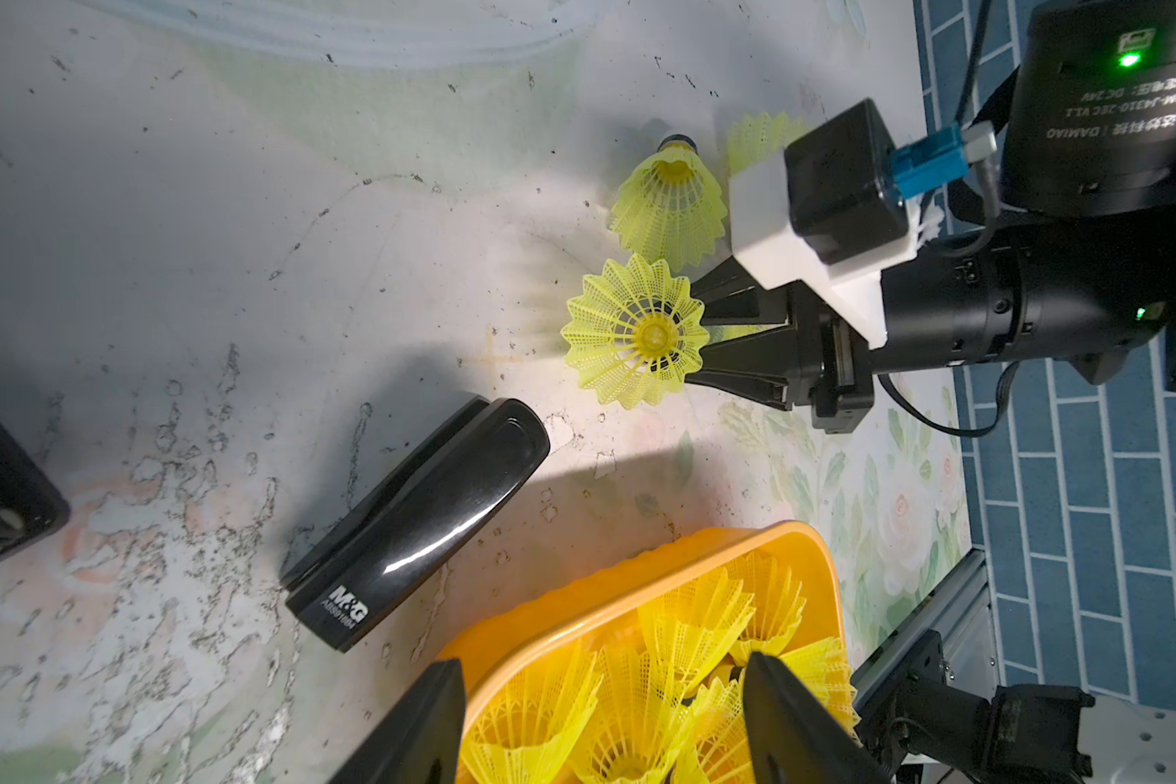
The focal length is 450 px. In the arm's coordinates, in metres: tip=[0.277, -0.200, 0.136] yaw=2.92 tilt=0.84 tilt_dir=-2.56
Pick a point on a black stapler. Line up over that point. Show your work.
Black stapler: pixel (419, 515)
Where the gripper would land: (424, 555)
Gap right in the picture ≈ -0.013 m
Gap up in the picture ≈ 0.021 m
Picture right, in the arm's axes = (cos(yaw), sin(yaw)) = (cos(2.92), sin(2.92)) = (-0.976, 0.220)
Picture up, in the arm's axes = (-sin(yaw), cos(yaw)) = (-0.220, -0.976)
Move = gap right * picture right + gap up * picture up = -0.013 * (-0.976, 0.220) + 0.021 * (-0.220, -0.976) = (0.008, -0.023) m
Target = tip + move = (0.277, -0.200) + (0.008, -0.023) = (0.285, -0.223) m
Length of the move = sqrt(0.008^2 + (-0.023)^2) = 0.024 m
Lined up before the move (within 0.02 m)? 0.024 >= 0.02, so no
